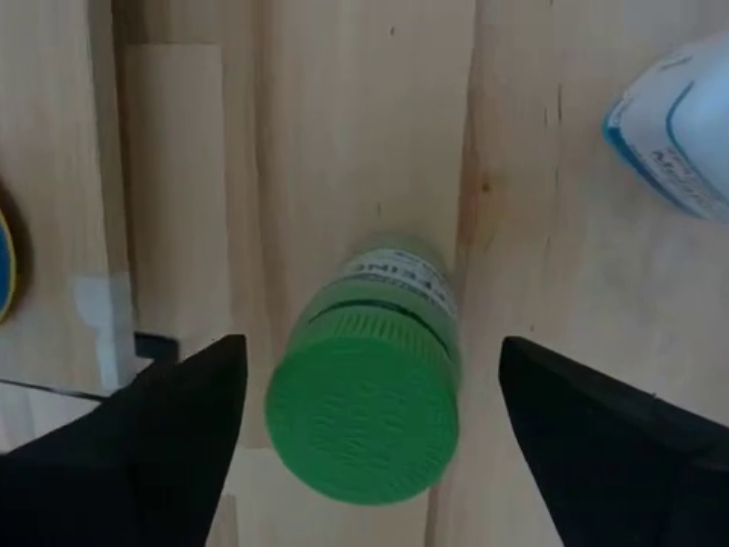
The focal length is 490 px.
Input: Taking image rows numbered from the bottom, is the row of the green-capped medicine bottle at <363, 403> minus the row of the blue label at <661, 149> negative or positive?
Output: negative
Input: To centre the blue label at <661, 149> in a zoomed-in view, which direction should the view window pan, right or left?
Output: right
Input: Is it untrue that the green-capped medicine bottle at <363, 403> is not right of the blue label at <661, 149>?
Output: no
